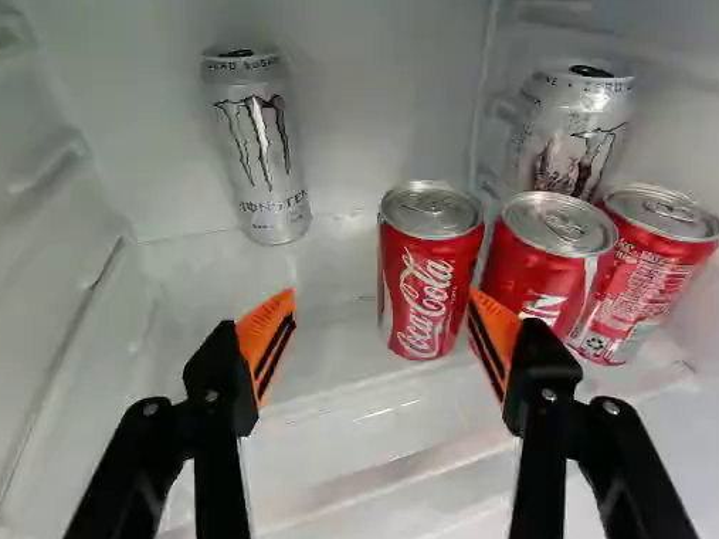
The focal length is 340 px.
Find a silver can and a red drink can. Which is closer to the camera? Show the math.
Silver can: at (246, 81), depth ≈ 23.0 cm
Red drink can: at (431, 223), depth ≈ 17.3 cm
Comparison: 17.3 < 23.0
Closer: red drink can
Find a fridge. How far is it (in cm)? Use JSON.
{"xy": [82, 253], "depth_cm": 26.1}
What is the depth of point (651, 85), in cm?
20.3
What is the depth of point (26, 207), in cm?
21.2
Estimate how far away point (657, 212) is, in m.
0.175
